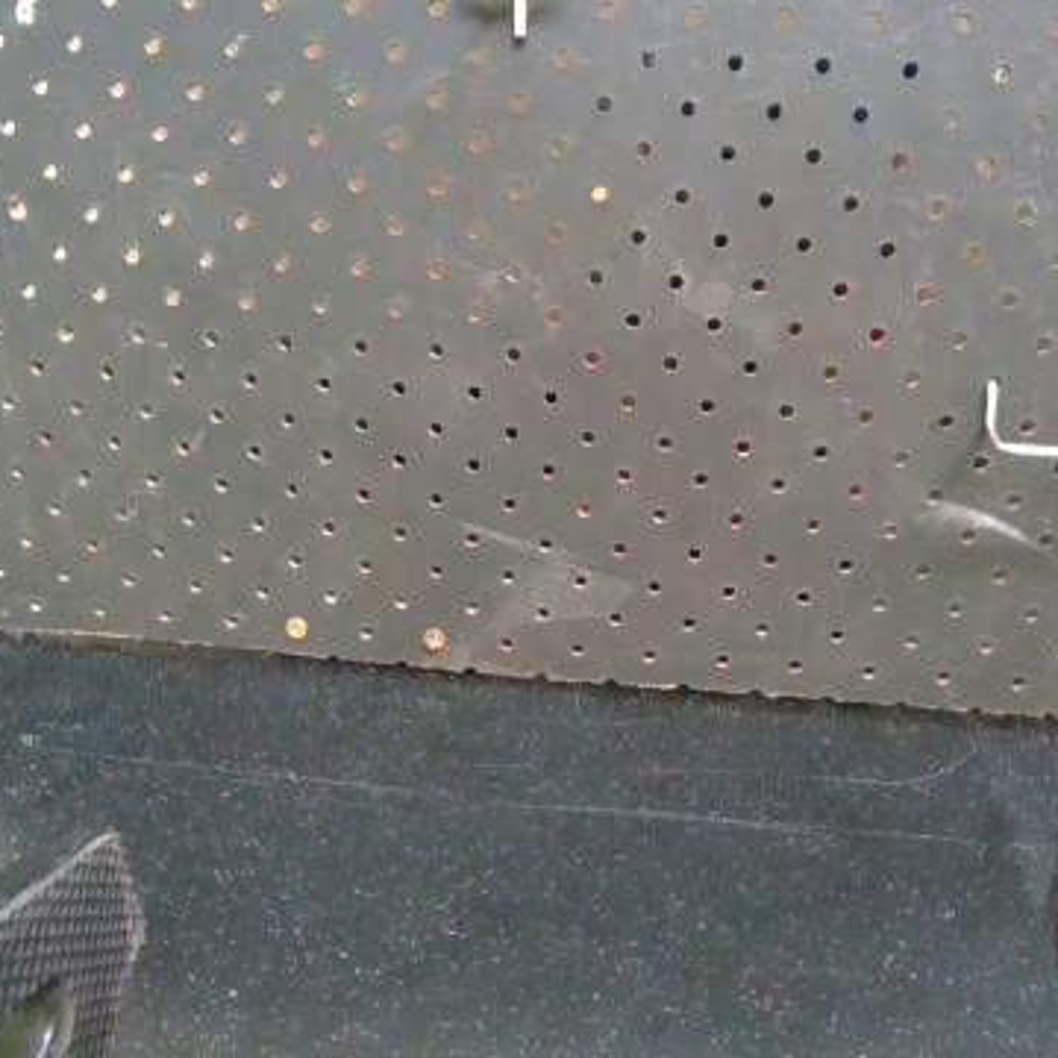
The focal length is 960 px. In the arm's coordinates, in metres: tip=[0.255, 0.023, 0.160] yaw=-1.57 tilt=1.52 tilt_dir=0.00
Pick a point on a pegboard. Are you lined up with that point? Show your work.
Pegboard: pixel (345, 327)
Spot straight below the gripper: below the picture
Offset right in the picture ≈ -0.092 m
Offset up in the picture ≈ 0.241 m
Picture right, in the arm's axes = (cos(yaw), sin(yaw)) = (cos(-1.57), sin(-1.57)) = (0.001, -1.000)
Picture up, in the arm's axes = (-sin(yaw), cos(yaw)) = (1.000, 0.001)
Move = offset right × picture right + offset up × picture up = -0.092 × (0.001, -1.000) + 0.241 × (1.000, 0.001) = (0.241, 0.092) m
Target = tip + move = (0.255, 0.023) + (0.241, 0.092) = (0.496, 0.115) m
Distance to move = √(0.241² + 0.092²) = 0.258 m
Lined up (within 0.02 m)? 0.258 ≥ 0.02, so no
